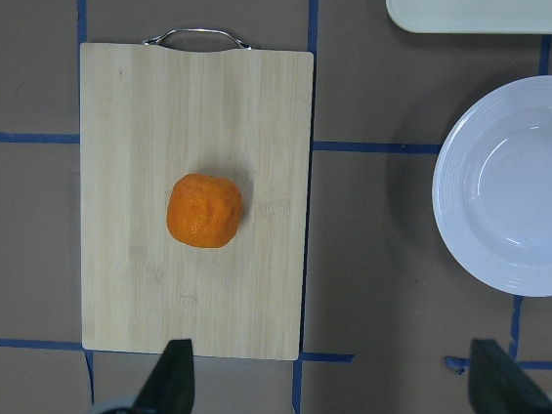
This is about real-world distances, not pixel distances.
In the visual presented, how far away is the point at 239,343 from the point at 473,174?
309 millimetres

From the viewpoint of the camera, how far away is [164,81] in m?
0.473

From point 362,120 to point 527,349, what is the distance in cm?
31.6

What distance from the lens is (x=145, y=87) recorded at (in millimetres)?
474

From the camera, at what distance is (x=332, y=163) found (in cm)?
48.5

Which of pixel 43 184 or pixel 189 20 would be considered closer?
pixel 189 20

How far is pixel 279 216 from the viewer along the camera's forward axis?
48.5 cm

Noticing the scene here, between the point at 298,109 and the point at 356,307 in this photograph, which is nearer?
the point at 298,109

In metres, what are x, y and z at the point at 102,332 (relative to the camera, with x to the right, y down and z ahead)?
(-0.193, 0.140, 0.509)

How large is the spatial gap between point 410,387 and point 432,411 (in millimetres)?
39

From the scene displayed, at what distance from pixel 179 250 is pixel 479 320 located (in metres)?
0.340

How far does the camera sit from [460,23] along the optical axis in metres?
0.456

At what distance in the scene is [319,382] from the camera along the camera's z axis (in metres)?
0.518

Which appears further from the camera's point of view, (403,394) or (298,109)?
(403,394)

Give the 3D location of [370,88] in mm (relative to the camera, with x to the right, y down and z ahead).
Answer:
(99, -124, 472)

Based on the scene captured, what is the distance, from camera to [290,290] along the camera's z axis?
49.5cm

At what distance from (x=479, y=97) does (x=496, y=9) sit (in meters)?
0.088

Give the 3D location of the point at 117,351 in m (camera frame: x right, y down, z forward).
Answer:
(-0.179, 0.163, 0.518)

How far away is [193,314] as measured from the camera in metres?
0.503

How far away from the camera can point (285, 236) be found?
1.601 ft

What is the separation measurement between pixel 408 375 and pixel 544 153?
11.13 inches
